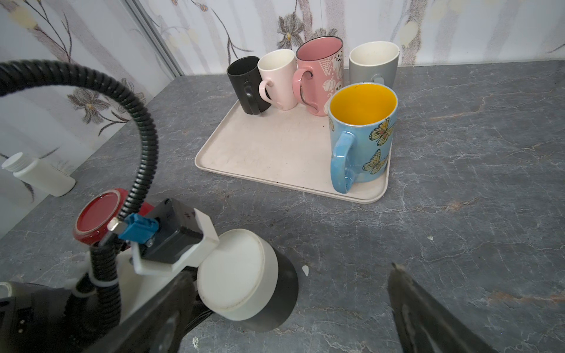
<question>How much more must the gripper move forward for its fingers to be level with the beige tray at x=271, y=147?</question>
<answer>32.7 cm.</answer>
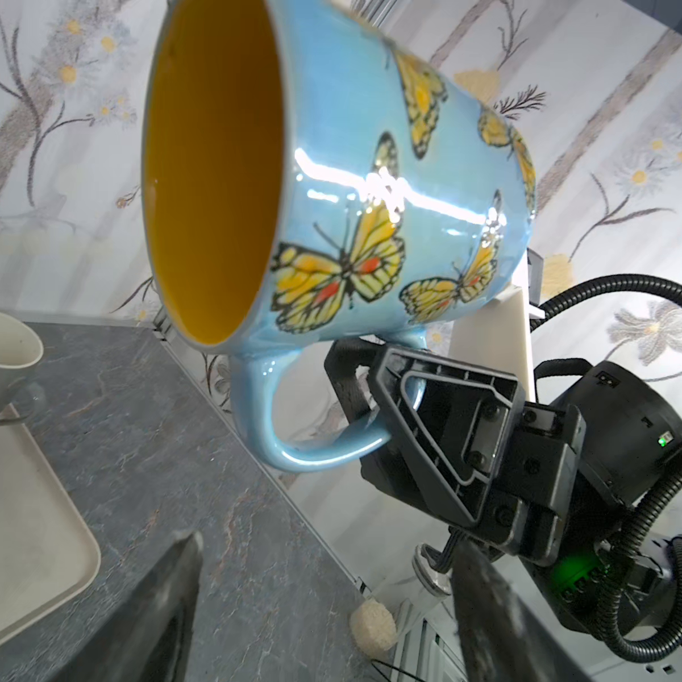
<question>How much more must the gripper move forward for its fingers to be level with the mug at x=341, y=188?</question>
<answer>1.9 cm.</answer>
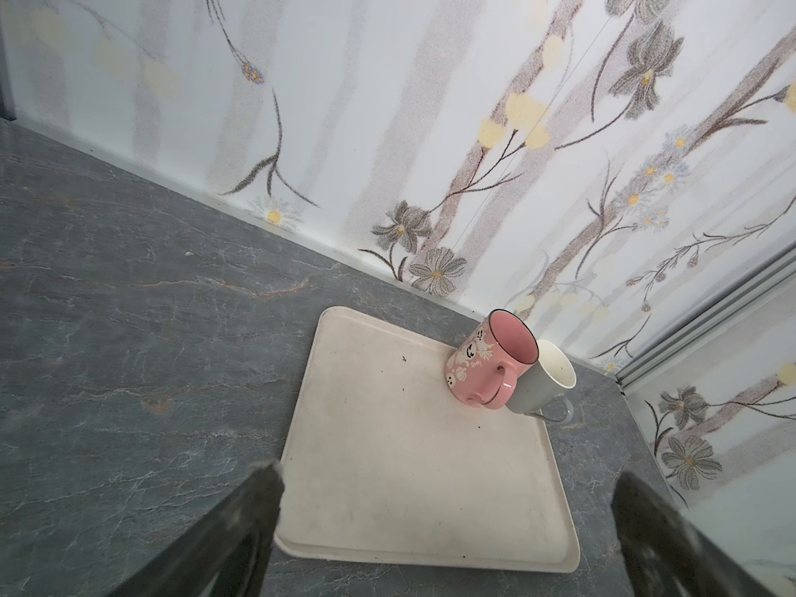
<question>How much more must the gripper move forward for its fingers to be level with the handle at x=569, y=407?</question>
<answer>29.4 cm.</answer>
